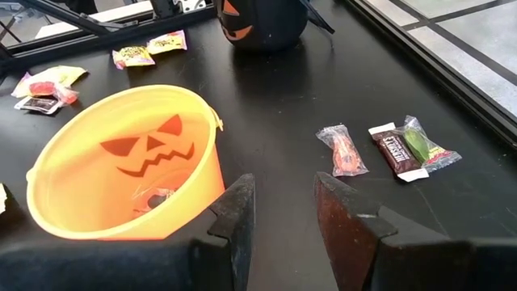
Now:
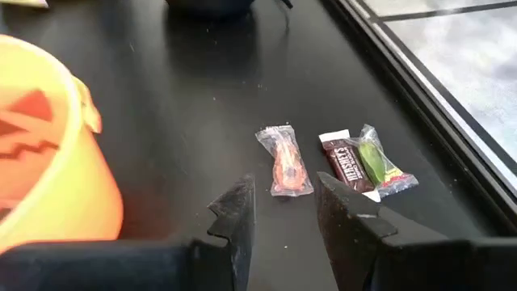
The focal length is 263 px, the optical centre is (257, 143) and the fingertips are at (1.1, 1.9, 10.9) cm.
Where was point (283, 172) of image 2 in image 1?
[341, 158]
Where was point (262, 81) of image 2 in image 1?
[317, 94]
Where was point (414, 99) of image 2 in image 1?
[454, 89]
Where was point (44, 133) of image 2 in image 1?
[174, 145]
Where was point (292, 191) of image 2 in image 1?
[350, 172]
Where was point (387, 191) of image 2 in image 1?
[433, 167]
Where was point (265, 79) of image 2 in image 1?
[319, 92]
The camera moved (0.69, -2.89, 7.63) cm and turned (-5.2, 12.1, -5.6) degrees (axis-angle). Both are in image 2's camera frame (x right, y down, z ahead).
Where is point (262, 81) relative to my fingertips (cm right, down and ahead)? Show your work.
Match in image 1: (317, 94)
Lens distortion: small
Without the rotation = (317, 94) rotated by (5.2, -12.1, 5.6) degrees = (267, 74)
Shift in y = 74 - 81 = -7 px, too small to triangulate
Depth ≈ 30.3 cm
Right of the camera = (x - centre x) × depth / focal length = (262 - 257) × 30.3 / 263 = 0.6 cm
Down from the camera = (y - centre y) × depth / focal length = (81 - 143) × 30.3 / 263 = -7.1 cm
From the fingertips = (right, down, depth) - fingertips = (0.6, -7.1, 30.3) - (1.1, 1.9, 10.9) = (-0.5, -9.0, 19.4) cm
Is that point where the fingertips would close? no
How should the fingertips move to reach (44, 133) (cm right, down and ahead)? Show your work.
Match in image 1: (174, 145)
Lens distortion: small
Without the rotation = (174, 145) rotated by (5.2, -12.1, 5.6) degrees = (108, 108)
Shift in x = 108 - 44 = 64 px
Pixels from centre = 108 - 257 = -149 px
Depth = (focal length × move right - pixels from centre × move ahead) / shift = (263 × 0.69 - (-149) × 7.63) / 64 = (181.47 - (-1136.87)) / 64 = 1318.34 / 64 = 20.6 cm
Right of the camera ≈ -16.9 cm
Down from the camera ≈ -0.8 cm
From the fingertips = (right, down, depth) - fingertips = (-16.9, -0.8, 20.6) - (1.1, 1.9, 10.9) = (-18.0, -2.7, 9.7) cm
Is that point where the fingertips would close? no
